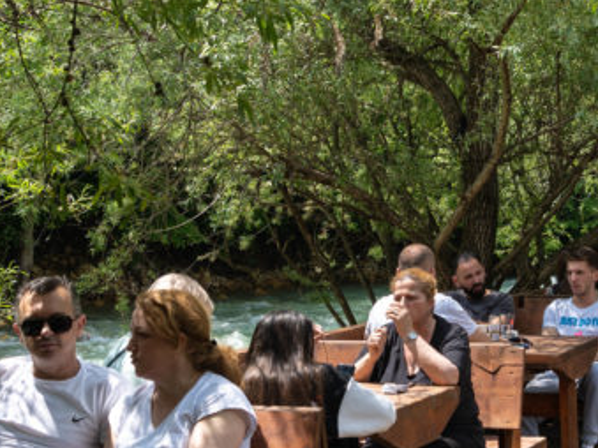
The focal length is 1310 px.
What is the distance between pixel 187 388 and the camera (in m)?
3.81

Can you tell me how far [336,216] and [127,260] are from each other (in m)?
1.85

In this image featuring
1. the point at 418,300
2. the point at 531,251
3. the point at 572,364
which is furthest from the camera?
the point at 531,251

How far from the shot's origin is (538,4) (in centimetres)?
773

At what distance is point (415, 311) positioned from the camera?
5.61 metres

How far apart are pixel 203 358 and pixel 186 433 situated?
8.4 inches

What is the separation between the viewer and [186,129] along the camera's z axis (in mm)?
9614

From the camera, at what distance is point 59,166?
4588 mm

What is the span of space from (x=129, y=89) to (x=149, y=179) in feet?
2.16

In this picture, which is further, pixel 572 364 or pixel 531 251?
pixel 531 251

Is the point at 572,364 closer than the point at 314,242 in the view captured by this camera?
Yes

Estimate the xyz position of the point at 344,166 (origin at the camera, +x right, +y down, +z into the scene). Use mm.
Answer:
(367, -455, 10377)

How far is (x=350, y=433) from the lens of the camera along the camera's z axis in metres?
4.46

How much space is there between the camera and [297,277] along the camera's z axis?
40.1 feet

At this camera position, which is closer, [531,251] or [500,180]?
[500,180]

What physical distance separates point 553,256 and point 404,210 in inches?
94.7

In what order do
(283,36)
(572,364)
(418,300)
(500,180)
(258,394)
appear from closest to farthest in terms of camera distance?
(258,394) → (418,300) → (572,364) → (283,36) → (500,180)

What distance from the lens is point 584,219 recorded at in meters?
18.9

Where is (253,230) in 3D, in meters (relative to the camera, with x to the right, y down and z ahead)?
(-0.50, 0.06, 14.50)

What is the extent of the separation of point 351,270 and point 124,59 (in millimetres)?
4584

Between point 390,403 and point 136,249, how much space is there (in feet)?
21.3

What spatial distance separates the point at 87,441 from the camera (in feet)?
13.8

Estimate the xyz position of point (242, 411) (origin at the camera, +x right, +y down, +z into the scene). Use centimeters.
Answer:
(-15, 52, 370)
